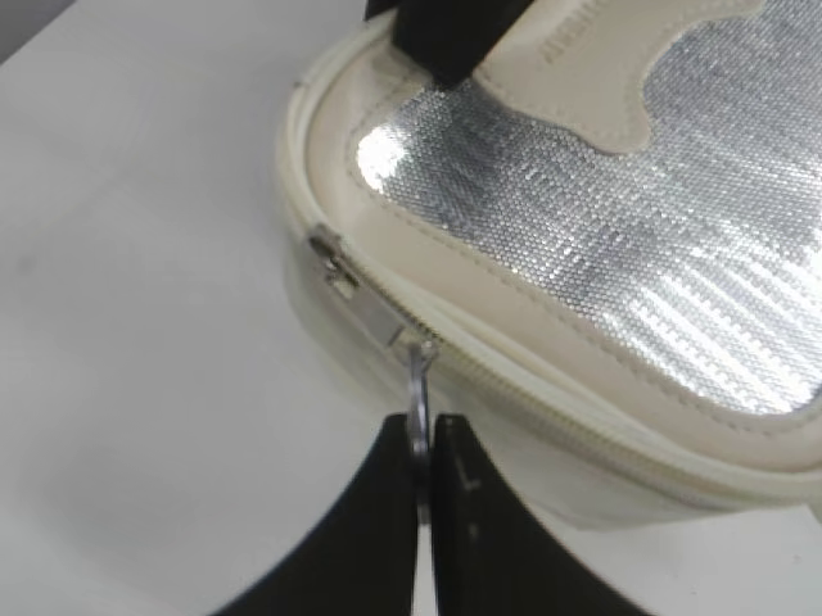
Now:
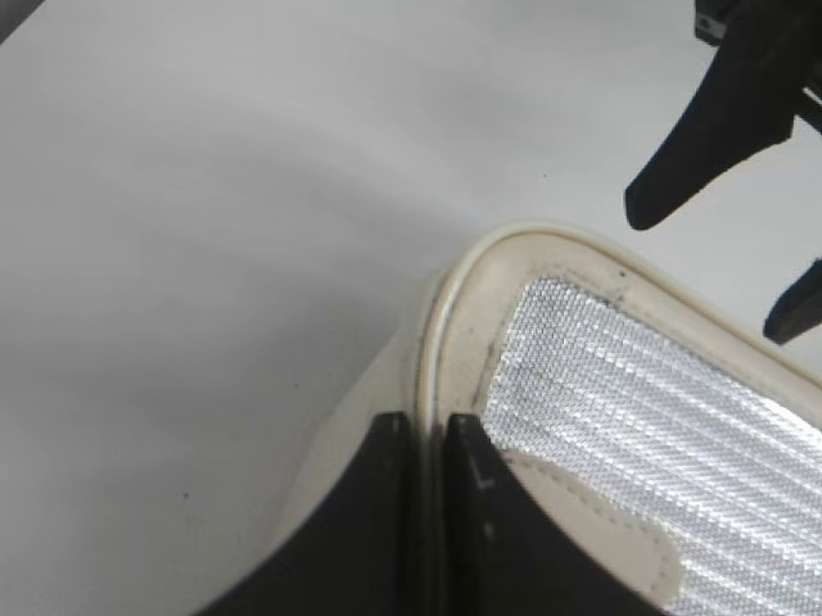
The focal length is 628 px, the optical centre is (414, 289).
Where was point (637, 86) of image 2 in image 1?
out of view
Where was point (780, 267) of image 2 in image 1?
out of view
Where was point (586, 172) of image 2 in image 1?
out of view
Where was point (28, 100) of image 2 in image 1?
out of view
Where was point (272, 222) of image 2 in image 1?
out of view
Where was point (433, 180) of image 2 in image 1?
out of view
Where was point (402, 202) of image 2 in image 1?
out of view
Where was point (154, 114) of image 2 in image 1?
out of view
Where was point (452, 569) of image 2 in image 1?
on the gripper
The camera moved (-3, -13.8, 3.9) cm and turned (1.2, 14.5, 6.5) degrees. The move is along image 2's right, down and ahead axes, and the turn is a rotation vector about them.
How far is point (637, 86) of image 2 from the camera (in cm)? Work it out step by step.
Same point in image 1: out of view, so can't triangulate
Estimated depth ≈ 33.4 cm
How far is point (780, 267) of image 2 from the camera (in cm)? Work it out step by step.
Same point in image 1: out of view, so can't triangulate
Estimated depth ≈ 32.3 cm
